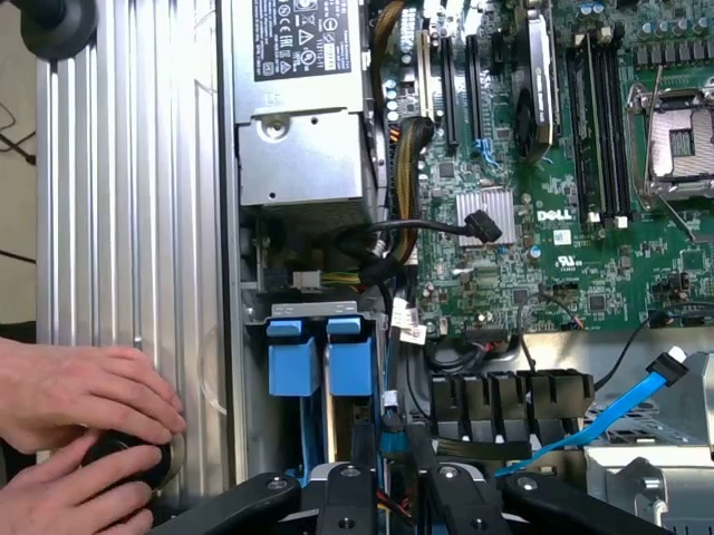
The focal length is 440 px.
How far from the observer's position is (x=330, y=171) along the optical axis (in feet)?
0.73

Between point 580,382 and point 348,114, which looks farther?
point 580,382

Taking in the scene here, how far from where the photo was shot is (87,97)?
1.404 feet

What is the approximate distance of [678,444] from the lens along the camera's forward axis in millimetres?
264

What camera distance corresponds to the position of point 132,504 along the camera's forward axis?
33.3 cm

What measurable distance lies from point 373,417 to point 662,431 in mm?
203

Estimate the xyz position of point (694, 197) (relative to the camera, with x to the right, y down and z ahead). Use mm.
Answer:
(269, -60, 345)

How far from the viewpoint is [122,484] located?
346 mm

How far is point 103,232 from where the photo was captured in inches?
16.55

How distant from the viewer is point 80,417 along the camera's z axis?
1.102 ft

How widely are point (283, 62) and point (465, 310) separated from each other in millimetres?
231

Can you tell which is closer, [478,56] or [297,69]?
[297,69]

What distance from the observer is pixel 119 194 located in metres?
0.42

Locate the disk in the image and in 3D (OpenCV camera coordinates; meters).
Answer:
(348, 367), at (-0.004, 0.049, 0.226)

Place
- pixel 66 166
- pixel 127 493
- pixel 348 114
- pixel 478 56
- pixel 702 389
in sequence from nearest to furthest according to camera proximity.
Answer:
pixel 348 114 < pixel 702 389 < pixel 127 493 < pixel 478 56 < pixel 66 166

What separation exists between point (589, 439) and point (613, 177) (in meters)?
0.21

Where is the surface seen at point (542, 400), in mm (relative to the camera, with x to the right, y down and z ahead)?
(118, 81, 276)

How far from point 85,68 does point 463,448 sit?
483 mm
